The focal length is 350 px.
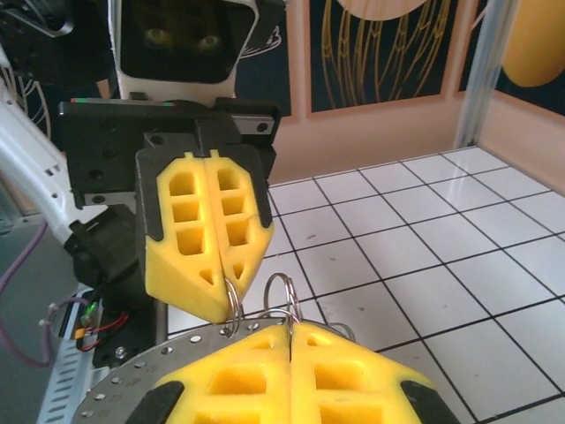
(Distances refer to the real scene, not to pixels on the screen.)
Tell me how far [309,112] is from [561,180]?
509mm

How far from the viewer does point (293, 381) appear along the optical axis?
0.064 m

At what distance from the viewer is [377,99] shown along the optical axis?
758 mm

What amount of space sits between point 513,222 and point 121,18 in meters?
0.644

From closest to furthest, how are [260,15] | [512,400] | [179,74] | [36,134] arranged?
[260,15] → [179,74] → [512,400] → [36,134]

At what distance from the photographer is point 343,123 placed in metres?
0.767

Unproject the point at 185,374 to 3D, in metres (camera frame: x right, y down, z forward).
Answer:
(-0.018, 0.030, 0.066)

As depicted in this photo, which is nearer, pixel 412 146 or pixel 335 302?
pixel 335 302

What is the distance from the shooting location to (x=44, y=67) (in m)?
0.215

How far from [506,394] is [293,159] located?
56.1 cm

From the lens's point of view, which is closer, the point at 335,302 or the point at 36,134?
the point at 36,134

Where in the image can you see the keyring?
(290, 301)

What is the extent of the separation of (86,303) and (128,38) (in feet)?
1.549

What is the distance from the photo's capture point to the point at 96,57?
0.739 ft

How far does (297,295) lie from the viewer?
1.586 feet

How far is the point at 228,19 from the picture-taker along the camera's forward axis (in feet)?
0.396

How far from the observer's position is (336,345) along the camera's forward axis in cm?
7.7

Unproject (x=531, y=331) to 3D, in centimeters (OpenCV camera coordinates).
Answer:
(29.9, 13.9, 41.5)
